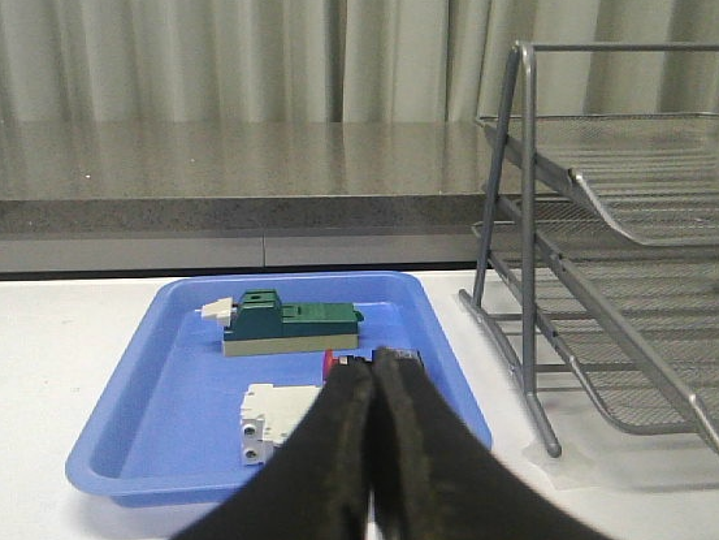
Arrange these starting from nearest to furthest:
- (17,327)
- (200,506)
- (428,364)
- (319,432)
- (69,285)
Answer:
(319,432), (200,506), (428,364), (17,327), (69,285)

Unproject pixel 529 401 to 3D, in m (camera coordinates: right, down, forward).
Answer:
(0.127, 0.097, 0.475)

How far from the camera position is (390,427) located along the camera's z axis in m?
0.10

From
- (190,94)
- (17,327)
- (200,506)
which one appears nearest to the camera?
(200,506)

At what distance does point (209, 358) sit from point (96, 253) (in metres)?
0.27

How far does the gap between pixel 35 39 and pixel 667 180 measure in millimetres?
1225

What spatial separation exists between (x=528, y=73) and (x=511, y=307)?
0.27m

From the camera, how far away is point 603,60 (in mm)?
1441

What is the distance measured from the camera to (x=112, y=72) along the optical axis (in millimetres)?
1307

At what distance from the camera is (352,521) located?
7.5 cm

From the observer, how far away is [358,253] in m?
0.77

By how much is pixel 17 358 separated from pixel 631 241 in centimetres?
51.7

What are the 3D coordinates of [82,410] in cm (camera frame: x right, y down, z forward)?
(-21.3, 10.8, 50.1)

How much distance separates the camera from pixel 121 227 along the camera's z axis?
734mm

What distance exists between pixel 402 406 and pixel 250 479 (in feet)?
0.09

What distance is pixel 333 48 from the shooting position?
129.9cm

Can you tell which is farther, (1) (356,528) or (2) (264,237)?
(2) (264,237)

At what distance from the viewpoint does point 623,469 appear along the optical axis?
1.416 feet

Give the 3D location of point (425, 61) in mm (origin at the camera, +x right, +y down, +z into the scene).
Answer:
(136, -427, 1298)

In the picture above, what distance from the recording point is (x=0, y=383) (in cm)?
54.1

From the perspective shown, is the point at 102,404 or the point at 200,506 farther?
the point at 102,404

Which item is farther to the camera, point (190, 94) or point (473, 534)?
point (190, 94)

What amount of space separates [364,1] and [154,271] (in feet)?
2.54
